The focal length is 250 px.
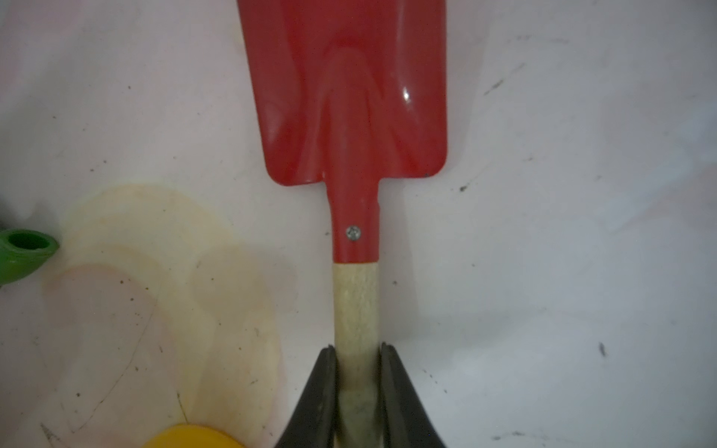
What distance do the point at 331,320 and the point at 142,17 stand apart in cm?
16.3

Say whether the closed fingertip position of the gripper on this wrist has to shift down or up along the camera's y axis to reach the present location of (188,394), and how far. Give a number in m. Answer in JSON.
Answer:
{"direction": "down", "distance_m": 0.033}

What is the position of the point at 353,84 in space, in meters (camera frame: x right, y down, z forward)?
(-0.001, -0.044, 0.088)

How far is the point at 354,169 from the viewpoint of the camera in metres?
0.088

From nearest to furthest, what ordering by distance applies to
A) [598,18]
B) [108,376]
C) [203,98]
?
[598,18]
[203,98]
[108,376]

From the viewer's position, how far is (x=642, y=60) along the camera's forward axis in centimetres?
8.5

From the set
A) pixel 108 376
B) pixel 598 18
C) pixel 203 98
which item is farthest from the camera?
pixel 108 376

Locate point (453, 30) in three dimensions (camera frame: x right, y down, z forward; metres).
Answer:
(0.038, -0.067, 0.096)

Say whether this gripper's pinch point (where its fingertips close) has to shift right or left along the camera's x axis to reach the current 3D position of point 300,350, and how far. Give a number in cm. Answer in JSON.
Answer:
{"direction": "left", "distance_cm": 2.6}

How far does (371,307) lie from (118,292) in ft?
0.455

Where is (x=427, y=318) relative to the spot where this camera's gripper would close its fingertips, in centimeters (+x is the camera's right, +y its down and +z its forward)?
(2.9, -1.3, 0.7)

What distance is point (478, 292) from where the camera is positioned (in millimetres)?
98

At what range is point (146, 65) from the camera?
0.123 metres

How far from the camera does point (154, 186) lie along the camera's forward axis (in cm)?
12.5

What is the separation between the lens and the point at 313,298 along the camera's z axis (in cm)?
11.1

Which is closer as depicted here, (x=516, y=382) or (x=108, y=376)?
(x=516, y=382)

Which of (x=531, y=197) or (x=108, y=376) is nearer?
(x=531, y=197)

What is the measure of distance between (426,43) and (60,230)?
0.671 feet

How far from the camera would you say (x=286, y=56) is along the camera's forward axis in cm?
9.2

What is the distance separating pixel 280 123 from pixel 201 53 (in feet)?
0.199

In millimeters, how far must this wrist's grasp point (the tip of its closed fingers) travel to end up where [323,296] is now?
28

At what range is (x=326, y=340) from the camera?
0.365 ft

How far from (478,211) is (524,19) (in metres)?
0.066

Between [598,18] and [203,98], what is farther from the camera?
[203,98]

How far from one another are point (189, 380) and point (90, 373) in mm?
66

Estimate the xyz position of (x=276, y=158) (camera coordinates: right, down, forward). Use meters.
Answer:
(-0.031, -0.022, 0.098)

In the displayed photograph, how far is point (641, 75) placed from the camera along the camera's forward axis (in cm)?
8.5
